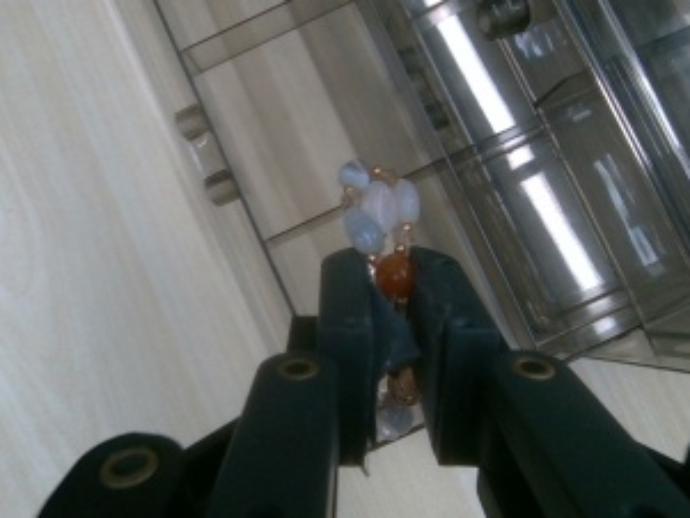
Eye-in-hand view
Could you estimate how far the spot at pixel [234, 409] is from the camera?
(1) 0.20 m
(2) 0.41 m
(3) 0.82 m
(1)
what is distance of the spot at pixel [661, 356] to the camera
(1) 0.10 m
(2) 0.07 m
(3) 0.05 m
(4) 0.14 m
(4)
Which sits closer to the camera, the spot at pixel [65, 434] or the spot at pixel [640, 154], in this frame?
(1) the spot at pixel [640, 154]
(2) the spot at pixel [65, 434]
(1)
From this vantage point, how far off is the spot at pixel [617, 209]?
(1) 0.14 m
(2) 0.05 m
(3) 0.08 m
(4) 0.23 m
(1)
